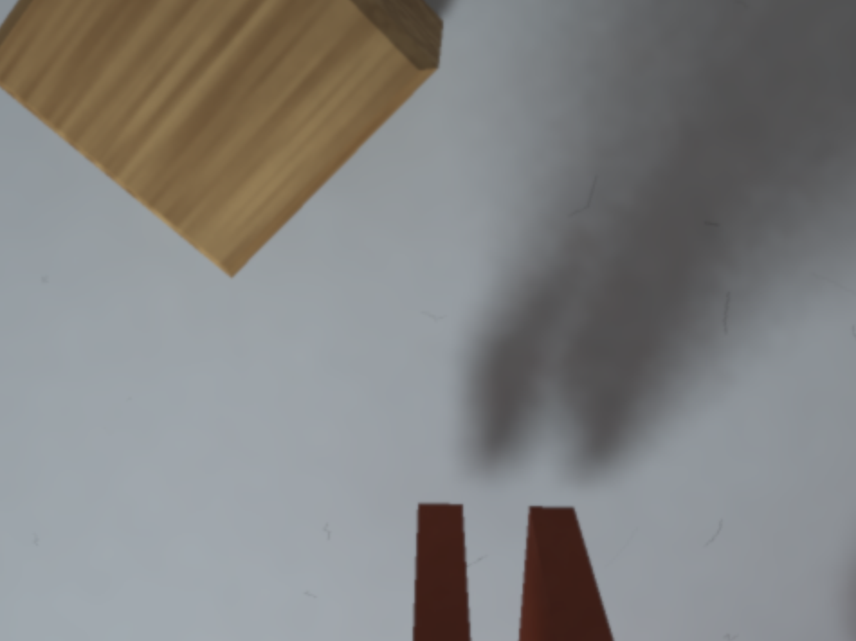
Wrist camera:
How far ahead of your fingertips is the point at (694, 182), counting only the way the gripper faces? 0.9 cm
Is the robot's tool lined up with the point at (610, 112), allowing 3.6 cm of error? no
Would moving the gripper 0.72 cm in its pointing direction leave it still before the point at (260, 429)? yes
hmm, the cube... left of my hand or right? left
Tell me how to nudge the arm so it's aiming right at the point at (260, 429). 3.5 cm left; 1.4 cm up
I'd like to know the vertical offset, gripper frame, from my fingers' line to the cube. 7.0 cm up
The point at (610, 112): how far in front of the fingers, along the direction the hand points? 0.8 cm
